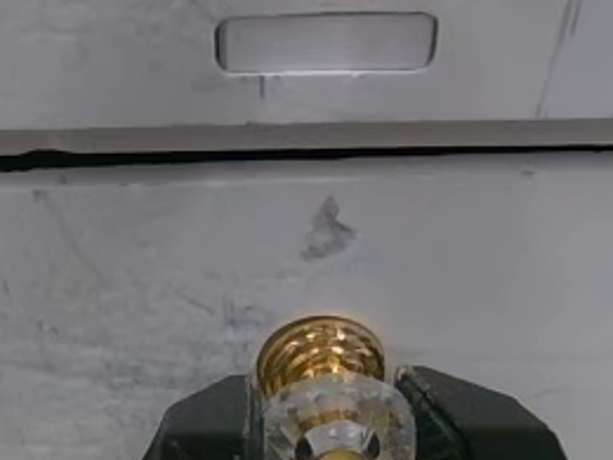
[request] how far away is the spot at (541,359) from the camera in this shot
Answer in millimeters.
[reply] about 100 millimetres
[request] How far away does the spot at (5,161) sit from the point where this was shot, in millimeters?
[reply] about 84 millimetres
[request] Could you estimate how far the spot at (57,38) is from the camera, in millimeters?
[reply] about 75 millimetres
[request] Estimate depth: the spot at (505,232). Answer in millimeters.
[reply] about 91 millimetres
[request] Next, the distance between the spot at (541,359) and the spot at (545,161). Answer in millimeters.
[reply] about 23 millimetres
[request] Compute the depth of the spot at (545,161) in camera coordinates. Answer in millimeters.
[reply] about 89 millimetres
